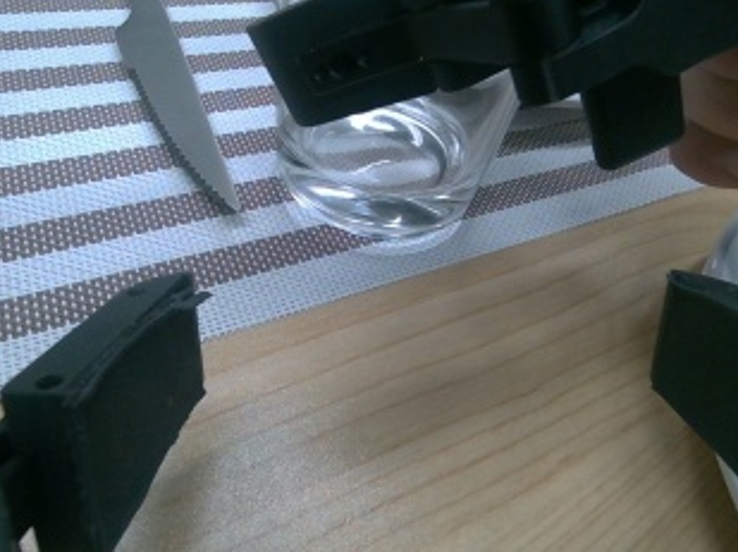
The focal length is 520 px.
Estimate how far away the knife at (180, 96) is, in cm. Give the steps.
Actual span ≈ 1.7 cm
Edges: (150, 109), (197, 90)
Span in pixels = √((197 - 150)² + (109 - 90)²) = 51 px
Distance = focal length × actual span / span in pixels = 520 × 1.7 / 51 = 17.3 cm
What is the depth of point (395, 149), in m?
0.177
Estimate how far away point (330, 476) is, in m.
0.114
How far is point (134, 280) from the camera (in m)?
0.132
